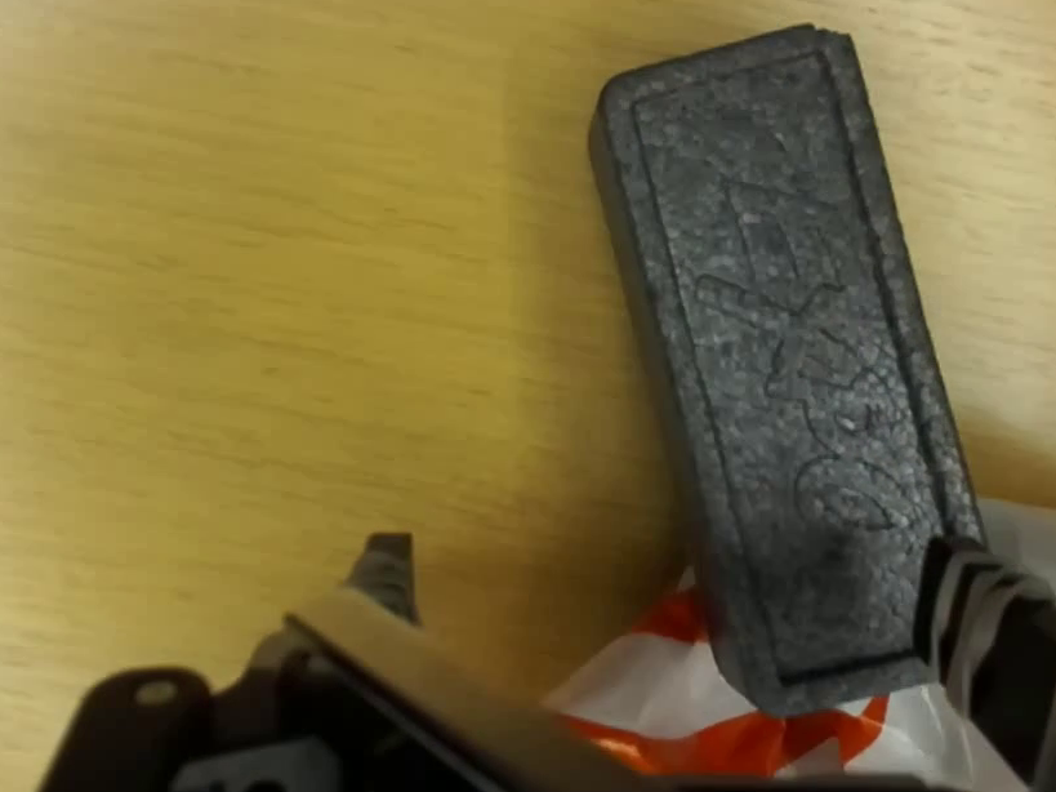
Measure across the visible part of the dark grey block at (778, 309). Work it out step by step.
Actual size ≈ 12.2 cm
Edge pixels: (713, 49), (875, 695)
Size in pixels = √((875 - 713)² + (695 - 49)²) = 666 px
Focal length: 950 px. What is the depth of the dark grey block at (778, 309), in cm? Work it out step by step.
Depth = focal length · actual size / size in pixels = 950 · 12.2 / 666 = 17.4 cm
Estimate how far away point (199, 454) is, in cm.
22.8
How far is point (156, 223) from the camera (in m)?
0.21
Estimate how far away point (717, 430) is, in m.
0.17
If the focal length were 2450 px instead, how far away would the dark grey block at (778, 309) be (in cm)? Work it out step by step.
Depth = focal length · actual size / size in pixels = 2450 · 12.2 / 666 = 44.9 cm
